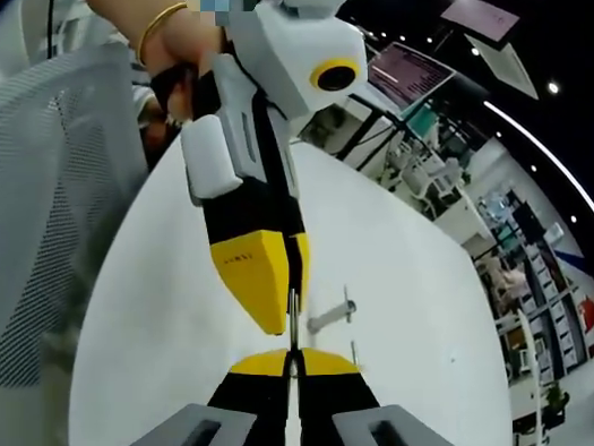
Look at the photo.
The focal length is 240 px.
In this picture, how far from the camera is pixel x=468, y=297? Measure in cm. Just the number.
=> 60.8
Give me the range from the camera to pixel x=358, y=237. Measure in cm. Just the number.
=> 41.2
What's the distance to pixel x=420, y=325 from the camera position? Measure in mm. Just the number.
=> 361
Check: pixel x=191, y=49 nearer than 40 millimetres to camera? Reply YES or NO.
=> NO
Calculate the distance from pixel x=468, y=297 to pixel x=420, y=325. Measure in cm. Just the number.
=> 42.4
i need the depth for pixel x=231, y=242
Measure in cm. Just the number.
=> 9.1
